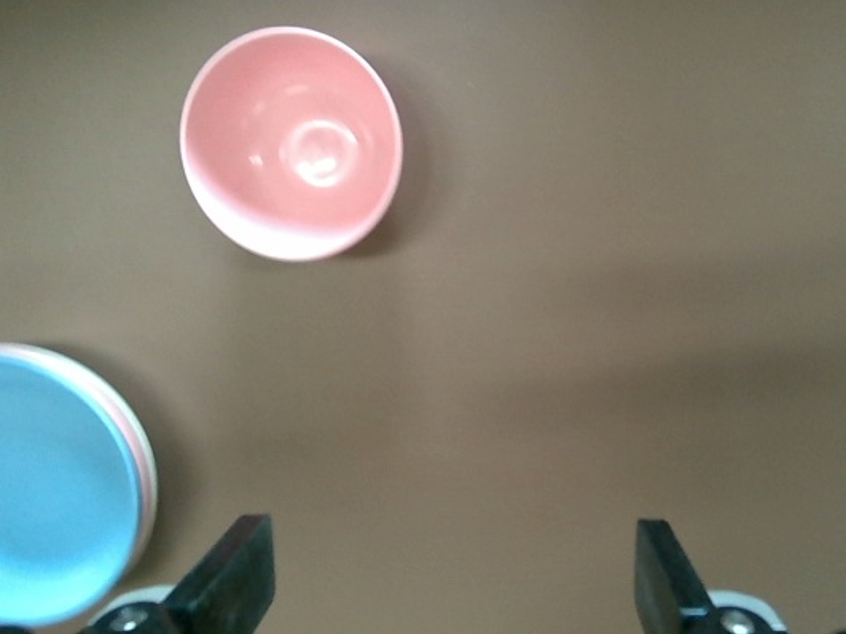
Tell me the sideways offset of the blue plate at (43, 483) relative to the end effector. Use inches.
left by 12.9 in
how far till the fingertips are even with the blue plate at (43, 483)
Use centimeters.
28.4 cm
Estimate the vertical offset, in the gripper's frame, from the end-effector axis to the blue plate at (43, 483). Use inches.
down by 4.0 in
